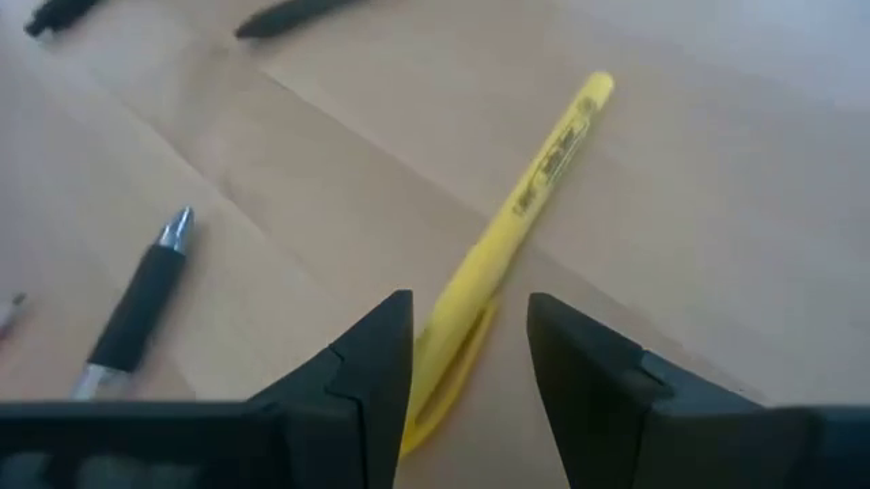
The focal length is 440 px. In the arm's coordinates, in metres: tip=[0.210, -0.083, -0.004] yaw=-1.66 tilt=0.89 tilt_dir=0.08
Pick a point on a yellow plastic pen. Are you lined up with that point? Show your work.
Yellow plastic pen: pixel (524, 216)
Spot straight below the gripper: (481, 331)
Gap right in the picture ≈ 0.014 m
Gap up in the picture ≈ 0.033 m
Picture right, in the arm's axes = (cos(yaw), sin(yaw)) = (cos(-1.66), sin(-1.66)) = (-0.089, -0.996)
Picture up, in the arm's axes = (-sin(yaw), cos(yaw)) = (0.996, -0.089)
Move = gap right × picture right + gap up × picture up = 0.014 × (-0.089, -0.996) + 0.033 × (0.996, -0.089) = (0.032, -0.017) m
New position = tip + move = (0.210, -0.083) + (0.032, -0.017) = (0.242, -0.100) m
Distance to move = √(0.032² + (-0.017)²) = 0.036 m
Lined up (within 0.02 m)? 0.036 ≥ 0.02, so no
